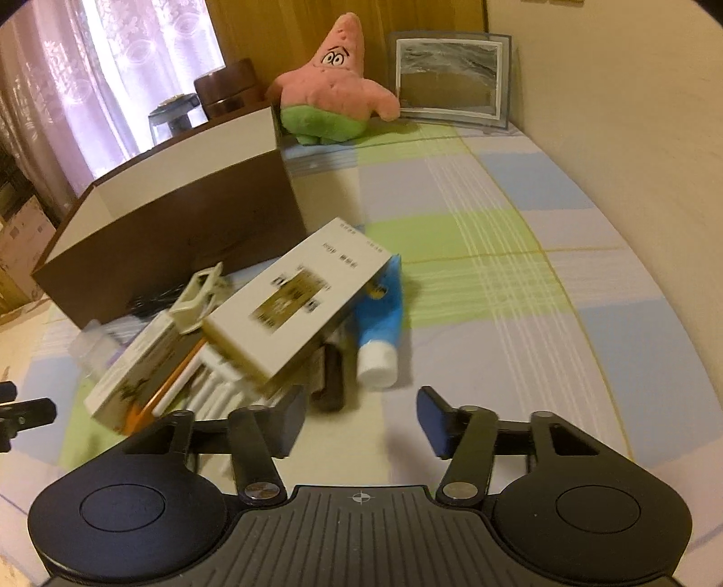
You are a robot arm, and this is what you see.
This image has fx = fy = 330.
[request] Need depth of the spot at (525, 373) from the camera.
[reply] 23.0cm
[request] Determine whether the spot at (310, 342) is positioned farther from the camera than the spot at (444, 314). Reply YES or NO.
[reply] NO
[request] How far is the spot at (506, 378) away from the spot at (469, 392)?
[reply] 3.1cm
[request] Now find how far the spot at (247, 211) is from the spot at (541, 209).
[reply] 32.4cm
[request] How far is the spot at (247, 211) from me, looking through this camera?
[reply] 30.9cm
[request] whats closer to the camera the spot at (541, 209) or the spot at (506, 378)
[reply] the spot at (506, 378)
